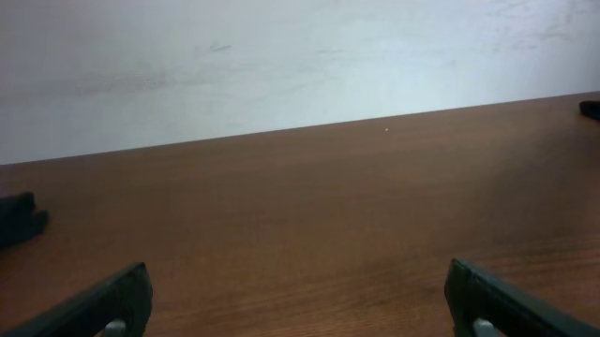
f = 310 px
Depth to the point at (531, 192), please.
39.0 cm

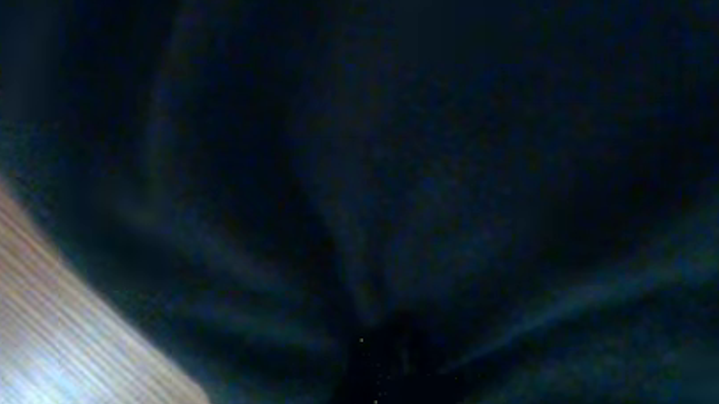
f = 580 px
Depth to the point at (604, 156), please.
8.7 cm

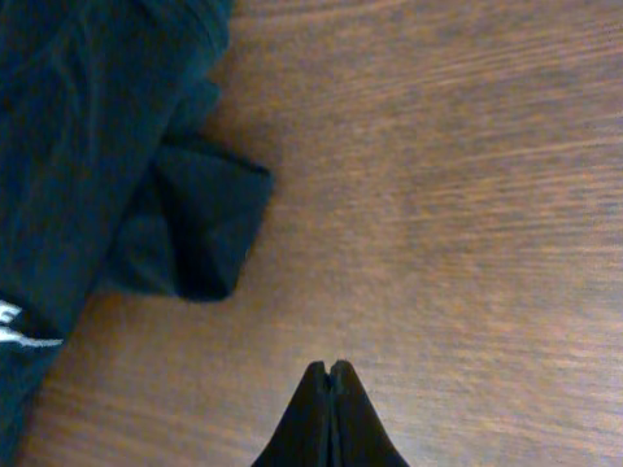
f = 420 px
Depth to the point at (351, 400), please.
7.2 cm

